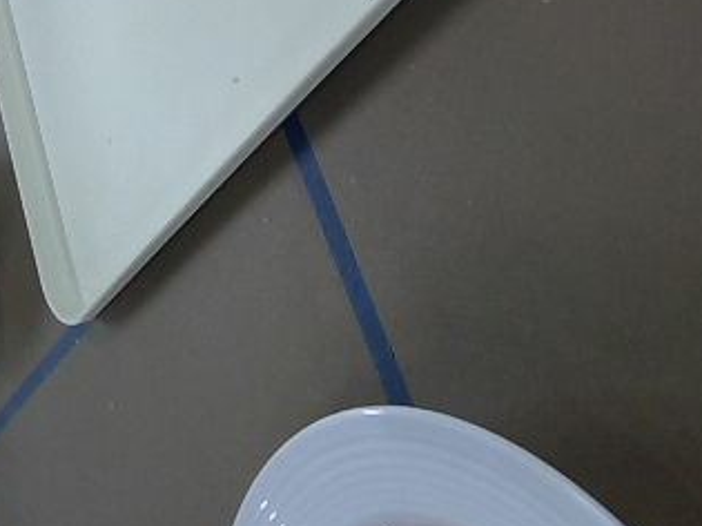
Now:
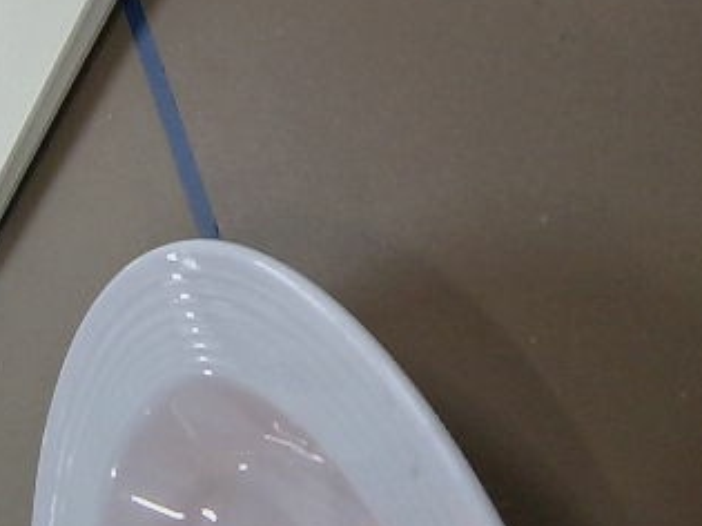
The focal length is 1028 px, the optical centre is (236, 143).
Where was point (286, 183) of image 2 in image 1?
[473, 337]
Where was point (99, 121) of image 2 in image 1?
[252, 222]
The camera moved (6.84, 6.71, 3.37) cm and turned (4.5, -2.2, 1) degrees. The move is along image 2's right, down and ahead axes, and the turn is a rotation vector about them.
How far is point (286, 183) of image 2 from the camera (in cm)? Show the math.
Match in image 1: (473, 337)
Lens distortion: small
Without the rotation = (473, 337) rotated by (-4.5, 2.2, -1) degrees = (524, 420)
Shift in x = 524 - 286 = 238 px
Pixels from centre = 524 - 236 = 288 px
Depth = (focal length * move right - pixels from centre * move ahead) / shift = (1028 * 6.84 - 288 * 3.37) / 238 = (7031.52 - 970.56) / 238 = 6060.96 / 238 = 25.5 cm
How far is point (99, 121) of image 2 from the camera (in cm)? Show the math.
Match in image 1: (252, 222)
Lens distortion: small
Without the rotation = (252, 222) rotated by (-4.5, 2.2, -1) degrees = (294, 303)
Shift in x = 294 - 99 = 195 px
Pixels from centre = 294 - 236 = 58 px
Depth = (focal length * move right - pixels from centre * move ahead) / shift = (1028 * 6.84 - 58 * 3.37) / 195 = (7031.52 - 195.46) / 195 = 6836.06 / 195 = 35.1 cm
